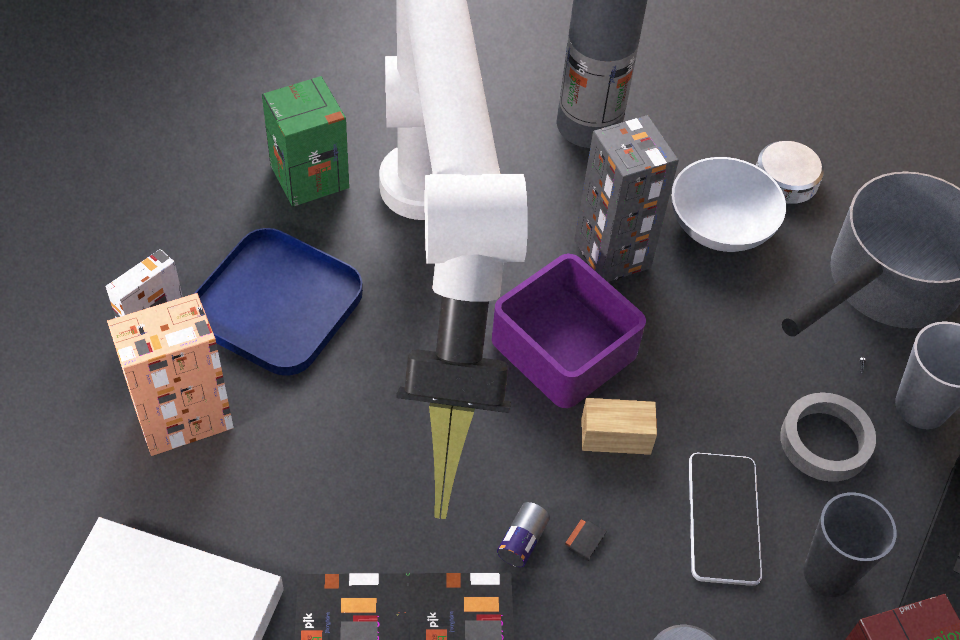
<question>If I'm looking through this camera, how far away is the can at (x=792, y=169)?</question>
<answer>~1.67 m</answer>
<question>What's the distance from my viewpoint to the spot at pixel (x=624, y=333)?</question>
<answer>~1.53 m</answer>
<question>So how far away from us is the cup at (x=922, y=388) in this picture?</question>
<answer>~1.43 m</answer>
